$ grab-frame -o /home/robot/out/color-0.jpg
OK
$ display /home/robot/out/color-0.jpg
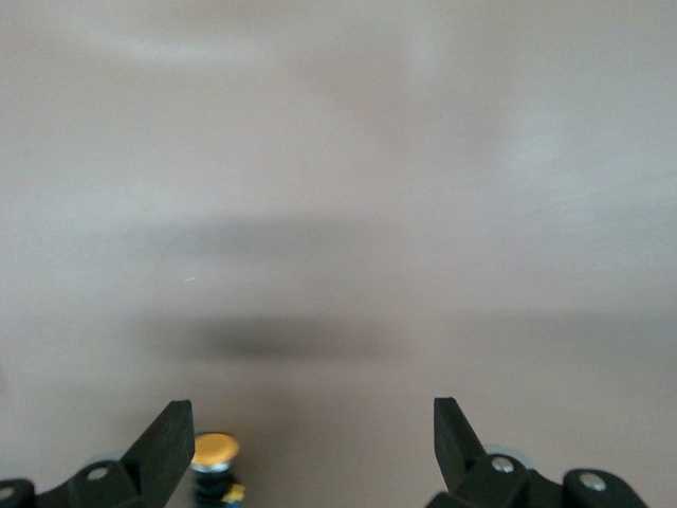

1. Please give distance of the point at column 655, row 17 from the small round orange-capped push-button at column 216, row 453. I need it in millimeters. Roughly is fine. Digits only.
450
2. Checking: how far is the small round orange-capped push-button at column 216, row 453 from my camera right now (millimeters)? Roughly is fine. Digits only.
327
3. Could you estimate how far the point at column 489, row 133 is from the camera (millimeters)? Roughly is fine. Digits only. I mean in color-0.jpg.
299
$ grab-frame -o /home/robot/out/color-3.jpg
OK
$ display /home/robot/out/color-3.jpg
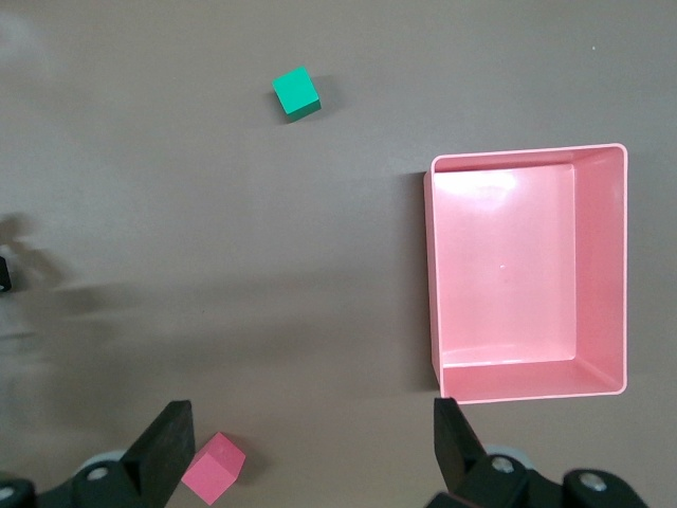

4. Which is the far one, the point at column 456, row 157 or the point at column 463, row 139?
point at column 463, row 139
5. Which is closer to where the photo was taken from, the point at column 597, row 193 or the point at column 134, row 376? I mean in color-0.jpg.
point at column 597, row 193
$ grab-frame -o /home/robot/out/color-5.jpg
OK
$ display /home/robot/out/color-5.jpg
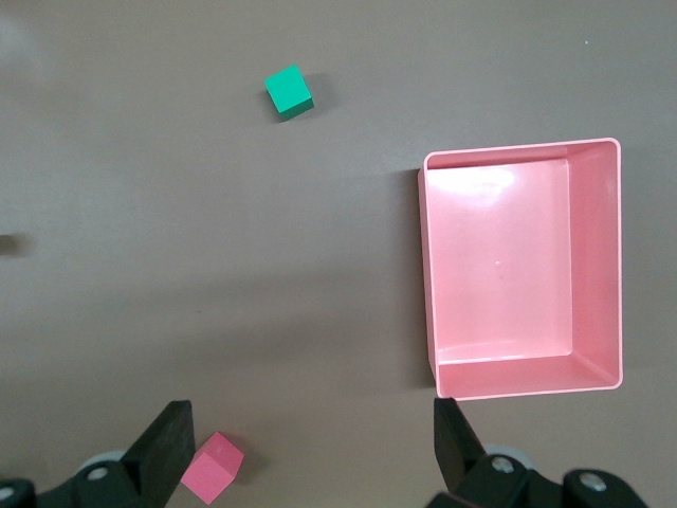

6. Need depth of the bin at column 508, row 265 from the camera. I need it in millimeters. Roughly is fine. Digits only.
614
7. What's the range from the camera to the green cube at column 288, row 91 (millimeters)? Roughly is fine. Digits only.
548
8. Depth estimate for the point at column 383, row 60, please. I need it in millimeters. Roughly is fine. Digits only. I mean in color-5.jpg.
587
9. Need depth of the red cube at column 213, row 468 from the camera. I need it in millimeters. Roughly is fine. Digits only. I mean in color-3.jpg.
589
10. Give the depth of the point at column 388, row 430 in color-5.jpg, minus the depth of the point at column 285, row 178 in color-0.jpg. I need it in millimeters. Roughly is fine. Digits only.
320
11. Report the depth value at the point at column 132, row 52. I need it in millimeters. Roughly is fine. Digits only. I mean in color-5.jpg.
589
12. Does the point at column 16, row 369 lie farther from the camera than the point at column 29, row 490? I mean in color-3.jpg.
Yes.
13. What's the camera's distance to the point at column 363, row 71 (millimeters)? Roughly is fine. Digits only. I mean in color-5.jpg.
589
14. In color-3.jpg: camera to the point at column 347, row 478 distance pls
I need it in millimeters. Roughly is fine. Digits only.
654
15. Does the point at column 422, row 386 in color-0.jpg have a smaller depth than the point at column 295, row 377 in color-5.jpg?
Yes.
